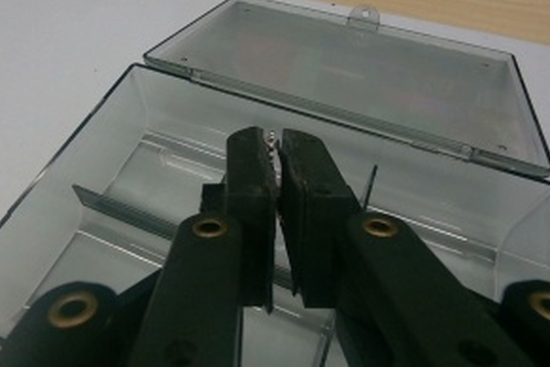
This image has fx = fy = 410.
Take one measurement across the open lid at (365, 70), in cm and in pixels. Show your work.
True size: about 18.9 cm
Edge pixels: (195, 22), (533, 119)
Size in the image = sqrt((533 - 195)^2 + (119 - 22)^2) = 352 px
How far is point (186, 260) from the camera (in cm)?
6.4
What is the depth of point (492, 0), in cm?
33.5
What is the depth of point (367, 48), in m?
0.267
